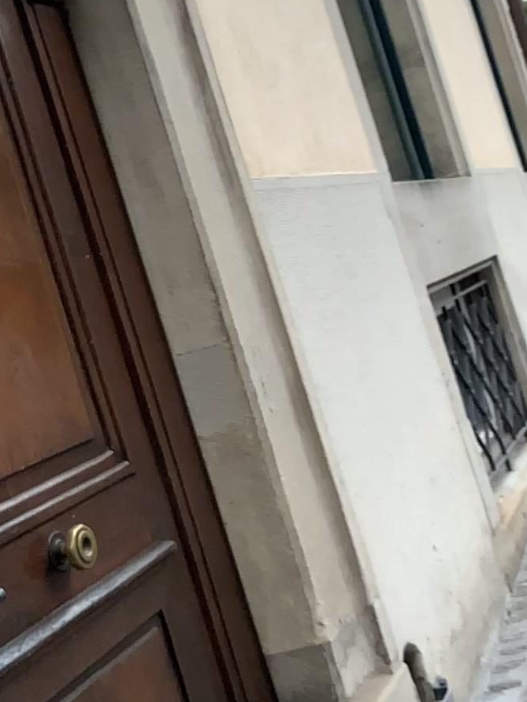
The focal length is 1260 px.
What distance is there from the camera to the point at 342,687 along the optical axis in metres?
2.80

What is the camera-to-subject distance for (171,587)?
2551 mm

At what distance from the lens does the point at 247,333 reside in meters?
2.80

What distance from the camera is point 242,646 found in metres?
2.74

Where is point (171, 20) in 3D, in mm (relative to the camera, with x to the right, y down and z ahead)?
(-211, -755, 2843)

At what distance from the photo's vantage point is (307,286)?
130 inches

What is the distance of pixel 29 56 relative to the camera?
2.57 meters

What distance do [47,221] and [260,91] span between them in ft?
3.46

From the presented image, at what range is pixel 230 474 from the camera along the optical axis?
108 inches

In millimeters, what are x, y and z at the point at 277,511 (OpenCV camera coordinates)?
(31, 347, 2785)

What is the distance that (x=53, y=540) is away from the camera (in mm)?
2243

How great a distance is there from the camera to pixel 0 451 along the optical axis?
2.17m

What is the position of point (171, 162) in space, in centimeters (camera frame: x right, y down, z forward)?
(-20, -41, 274)
